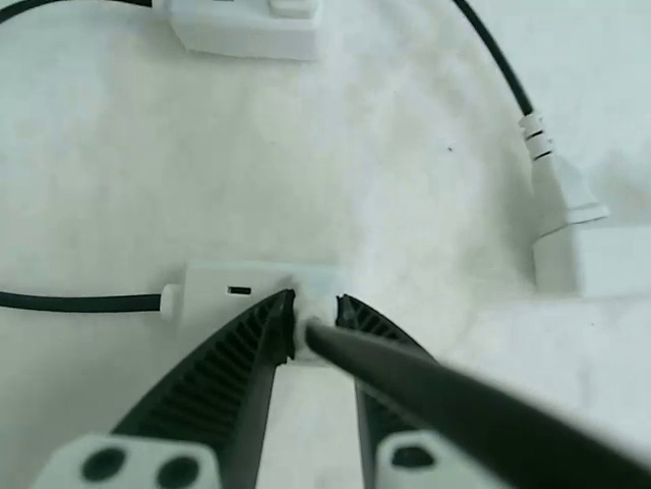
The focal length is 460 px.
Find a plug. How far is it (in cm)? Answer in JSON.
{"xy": [317, 304], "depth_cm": 13.0}
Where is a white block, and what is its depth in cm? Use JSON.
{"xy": [600, 263], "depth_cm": 13.3}
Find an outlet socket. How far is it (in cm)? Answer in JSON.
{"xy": [219, 287], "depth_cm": 13.7}
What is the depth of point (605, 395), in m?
0.154
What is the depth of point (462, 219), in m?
0.159
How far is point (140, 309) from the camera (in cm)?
15.2
